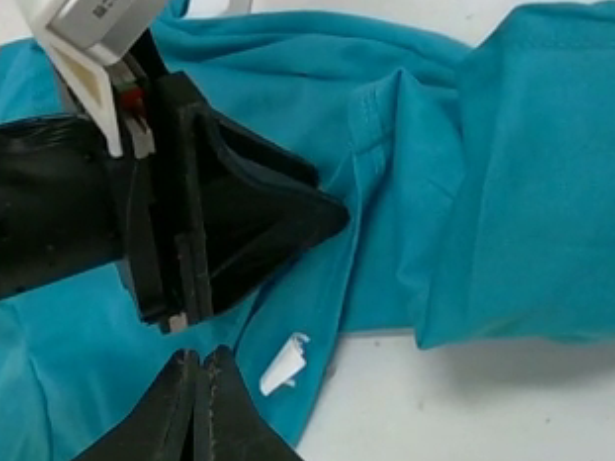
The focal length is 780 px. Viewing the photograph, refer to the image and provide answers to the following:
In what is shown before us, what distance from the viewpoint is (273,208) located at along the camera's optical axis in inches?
11.91

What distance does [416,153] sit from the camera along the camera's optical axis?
12.01 inches

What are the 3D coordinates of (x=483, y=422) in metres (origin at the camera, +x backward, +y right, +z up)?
(-0.313, 0.069, -0.076)

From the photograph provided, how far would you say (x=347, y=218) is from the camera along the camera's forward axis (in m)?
0.336

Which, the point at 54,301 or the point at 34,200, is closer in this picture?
the point at 34,200

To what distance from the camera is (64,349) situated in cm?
44.5

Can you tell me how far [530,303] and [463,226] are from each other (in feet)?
0.107

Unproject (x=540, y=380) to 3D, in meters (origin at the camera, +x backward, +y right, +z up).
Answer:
(-0.304, 0.088, -0.057)

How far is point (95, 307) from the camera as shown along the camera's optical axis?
441 mm

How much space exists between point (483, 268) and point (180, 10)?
26.1cm

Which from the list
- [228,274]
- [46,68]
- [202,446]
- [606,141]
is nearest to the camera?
[202,446]

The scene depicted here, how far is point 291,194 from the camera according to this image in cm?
30.3

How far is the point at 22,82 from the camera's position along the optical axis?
18.35 inches

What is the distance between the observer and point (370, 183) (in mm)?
331

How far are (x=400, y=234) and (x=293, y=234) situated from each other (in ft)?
0.146

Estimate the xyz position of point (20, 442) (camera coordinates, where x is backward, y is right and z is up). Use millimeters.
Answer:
(-453, -173, -128)

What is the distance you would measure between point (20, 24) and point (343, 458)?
41.5 cm

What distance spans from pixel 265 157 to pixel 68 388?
0.198 m

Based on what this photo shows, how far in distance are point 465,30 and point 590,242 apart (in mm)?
145

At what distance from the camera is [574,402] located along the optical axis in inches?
11.65

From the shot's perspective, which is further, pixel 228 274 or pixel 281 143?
pixel 281 143

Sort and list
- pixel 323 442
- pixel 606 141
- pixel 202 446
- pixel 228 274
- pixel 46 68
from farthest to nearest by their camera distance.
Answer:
pixel 46 68 > pixel 323 442 > pixel 228 274 > pixel 606 141 > pixel 202 446

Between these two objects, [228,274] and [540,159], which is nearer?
[540,159]
